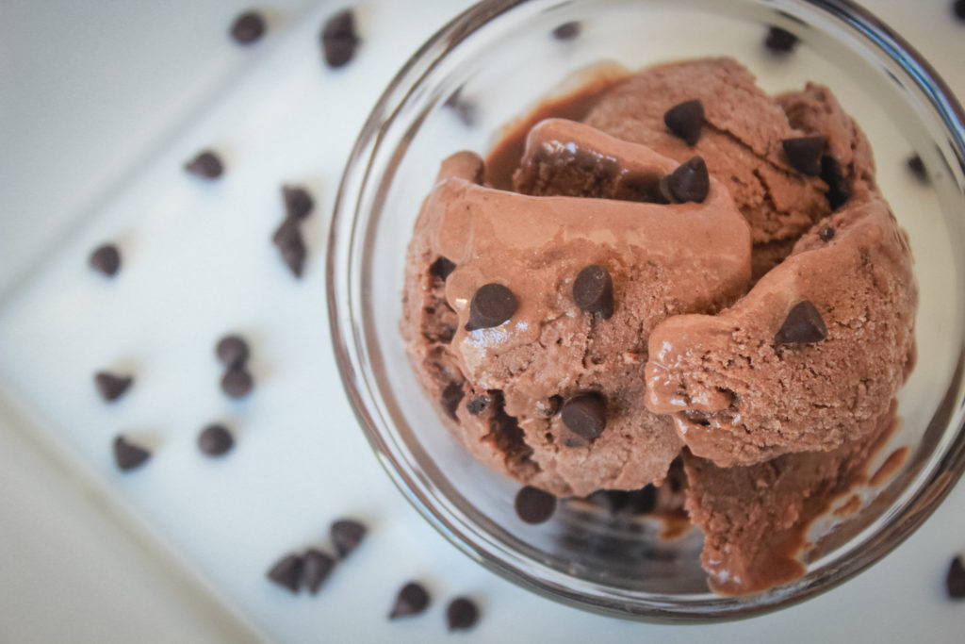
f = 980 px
estimated depth of the scoop of ice cream @ (795, 349): 159 millimeters
